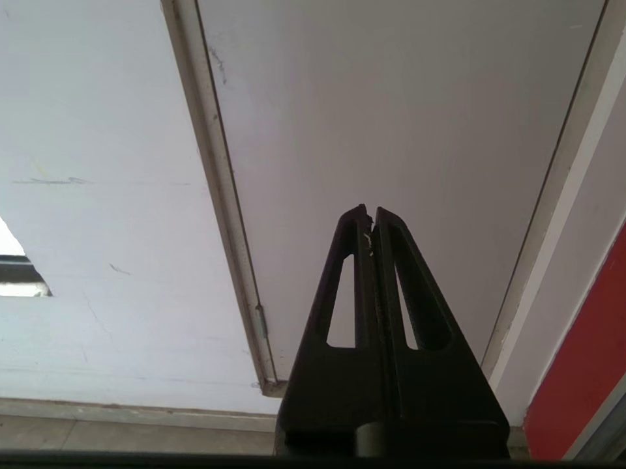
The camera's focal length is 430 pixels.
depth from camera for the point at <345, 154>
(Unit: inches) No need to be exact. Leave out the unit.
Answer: 26
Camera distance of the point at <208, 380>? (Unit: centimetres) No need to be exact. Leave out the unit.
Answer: 107
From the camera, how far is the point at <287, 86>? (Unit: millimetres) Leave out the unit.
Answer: 606
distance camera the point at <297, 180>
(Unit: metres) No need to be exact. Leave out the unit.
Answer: 0.70
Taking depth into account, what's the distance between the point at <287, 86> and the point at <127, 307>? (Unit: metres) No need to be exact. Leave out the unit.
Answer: 0.60
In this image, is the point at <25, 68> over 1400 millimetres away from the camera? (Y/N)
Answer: N
